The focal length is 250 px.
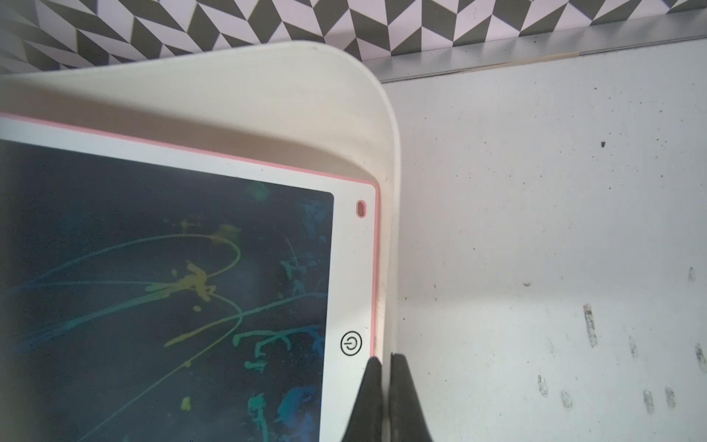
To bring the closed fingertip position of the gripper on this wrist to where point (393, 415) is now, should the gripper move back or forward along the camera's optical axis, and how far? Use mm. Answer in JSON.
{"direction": "back", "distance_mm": 32}

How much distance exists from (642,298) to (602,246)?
0.033 m

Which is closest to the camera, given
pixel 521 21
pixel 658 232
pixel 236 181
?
pixel 236 181

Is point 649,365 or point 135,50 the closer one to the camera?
point 649,365

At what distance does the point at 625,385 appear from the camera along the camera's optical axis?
13.9 centimetres

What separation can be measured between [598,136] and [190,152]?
10.20 inches

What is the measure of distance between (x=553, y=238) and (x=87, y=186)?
0.257 m

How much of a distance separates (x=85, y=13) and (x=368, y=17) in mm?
195

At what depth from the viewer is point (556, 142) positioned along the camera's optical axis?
17.5cm

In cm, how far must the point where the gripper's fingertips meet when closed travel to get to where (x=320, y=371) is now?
6.5

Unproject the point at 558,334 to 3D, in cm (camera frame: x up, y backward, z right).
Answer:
(-6.0, -14.9, 11.6)

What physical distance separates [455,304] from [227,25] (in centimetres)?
24.1

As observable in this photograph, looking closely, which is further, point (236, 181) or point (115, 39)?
point (115, 39)

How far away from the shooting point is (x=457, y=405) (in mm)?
148

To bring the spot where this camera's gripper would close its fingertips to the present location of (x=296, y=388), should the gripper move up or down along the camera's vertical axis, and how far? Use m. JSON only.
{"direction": "down", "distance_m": 0.038}

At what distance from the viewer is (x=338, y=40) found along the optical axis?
0.630ft

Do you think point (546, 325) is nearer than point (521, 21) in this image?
Yes

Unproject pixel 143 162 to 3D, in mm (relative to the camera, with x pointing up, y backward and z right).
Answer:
(31, -124, -111)

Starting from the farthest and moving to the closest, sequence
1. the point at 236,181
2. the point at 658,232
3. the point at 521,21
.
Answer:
the point at 521,21 → the point at 658,232 → the point at 236,181

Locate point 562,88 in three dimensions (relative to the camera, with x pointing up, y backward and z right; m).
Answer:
(0.097, -0.184, 0.146)

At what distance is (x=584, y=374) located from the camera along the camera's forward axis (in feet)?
0.468

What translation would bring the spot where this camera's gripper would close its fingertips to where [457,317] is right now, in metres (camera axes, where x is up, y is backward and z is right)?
(-0.002, -0.062, 0.058)

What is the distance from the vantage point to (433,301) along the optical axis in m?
0.161

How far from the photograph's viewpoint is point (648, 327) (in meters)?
0.143

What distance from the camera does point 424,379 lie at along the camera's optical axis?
15.2 centimetres

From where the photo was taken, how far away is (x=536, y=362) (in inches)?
5.80

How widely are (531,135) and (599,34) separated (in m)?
0.090
